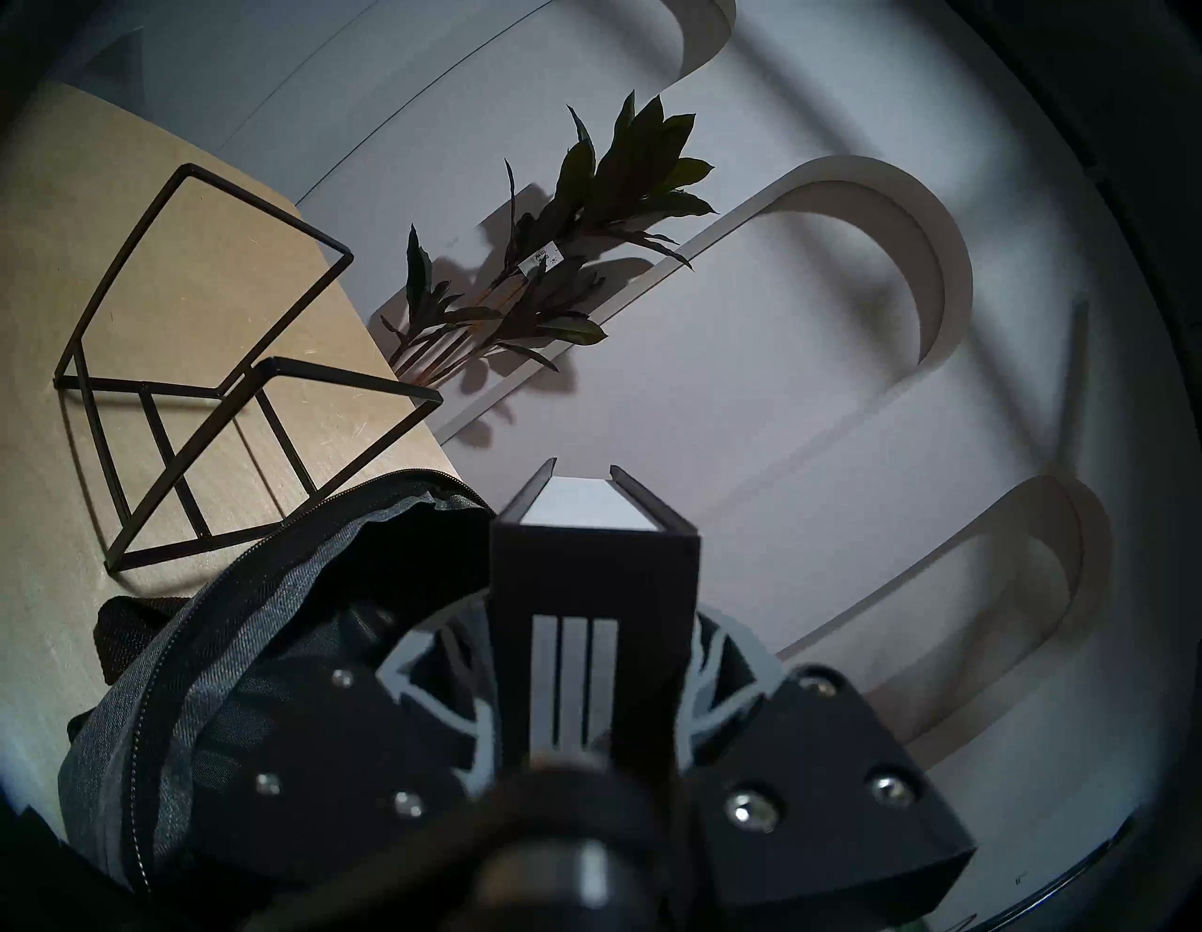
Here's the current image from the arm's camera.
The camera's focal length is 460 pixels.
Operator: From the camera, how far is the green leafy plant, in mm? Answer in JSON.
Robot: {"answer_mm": 1394}
